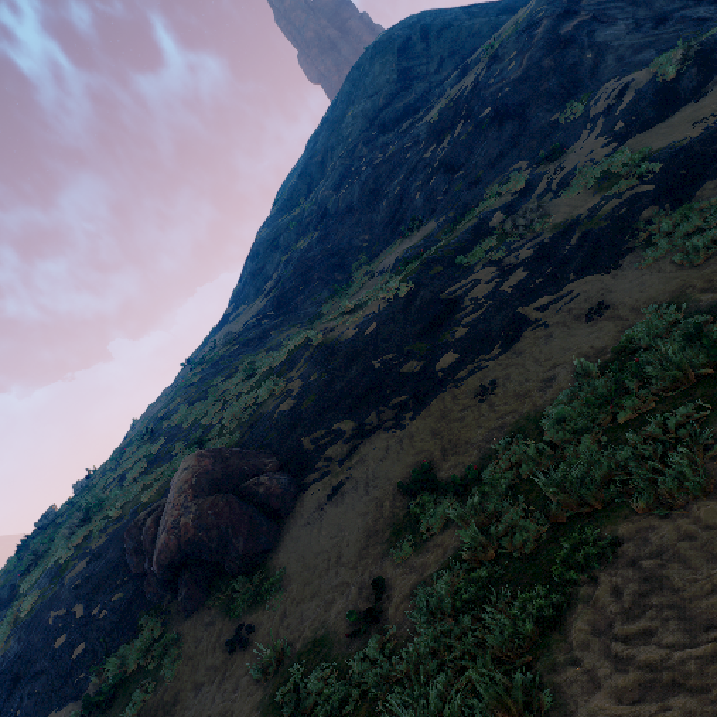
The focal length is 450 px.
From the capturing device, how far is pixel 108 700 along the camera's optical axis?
929 centimetres

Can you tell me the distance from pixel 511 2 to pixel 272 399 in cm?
3624

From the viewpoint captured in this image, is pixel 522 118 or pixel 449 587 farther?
pixel 522 118

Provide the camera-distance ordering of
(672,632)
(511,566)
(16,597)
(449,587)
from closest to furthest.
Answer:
(672,632) < (511,566) < (449,587) < (16,597)

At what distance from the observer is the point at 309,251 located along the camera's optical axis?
29.7 metres

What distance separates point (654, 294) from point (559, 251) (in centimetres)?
412

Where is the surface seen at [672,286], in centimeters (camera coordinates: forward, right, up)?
(810, 563, 126)

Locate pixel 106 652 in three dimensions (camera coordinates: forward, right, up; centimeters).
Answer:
(1063, -613, -720)

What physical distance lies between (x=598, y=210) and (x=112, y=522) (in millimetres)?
18012

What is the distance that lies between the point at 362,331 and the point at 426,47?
103 ft

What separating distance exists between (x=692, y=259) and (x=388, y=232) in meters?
17.4

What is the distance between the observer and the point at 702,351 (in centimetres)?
545

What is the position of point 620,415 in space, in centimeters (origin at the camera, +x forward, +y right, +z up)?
(556, 329, -73)

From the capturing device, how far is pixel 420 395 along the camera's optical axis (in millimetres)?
11283

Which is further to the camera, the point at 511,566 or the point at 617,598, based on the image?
the point at 511,566

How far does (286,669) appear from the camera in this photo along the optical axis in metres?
6.24

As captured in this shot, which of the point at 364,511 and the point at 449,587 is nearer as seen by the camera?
the point at 449,587

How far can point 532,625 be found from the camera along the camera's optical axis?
3309 millimetres

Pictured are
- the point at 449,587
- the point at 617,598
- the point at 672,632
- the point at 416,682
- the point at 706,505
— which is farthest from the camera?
the point at 449,587

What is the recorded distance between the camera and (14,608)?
15.9 meters

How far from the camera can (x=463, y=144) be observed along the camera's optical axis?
852 inches

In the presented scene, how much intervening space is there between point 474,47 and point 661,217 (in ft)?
93.8

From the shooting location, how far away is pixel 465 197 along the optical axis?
1929 centimetres
